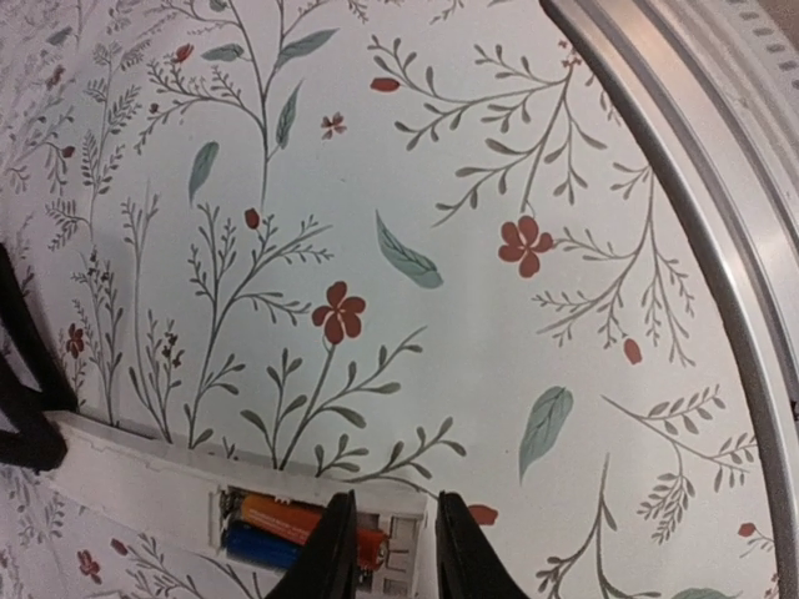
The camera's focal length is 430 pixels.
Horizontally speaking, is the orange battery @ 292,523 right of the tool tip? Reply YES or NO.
NO
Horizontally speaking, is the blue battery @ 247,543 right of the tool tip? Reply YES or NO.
NO
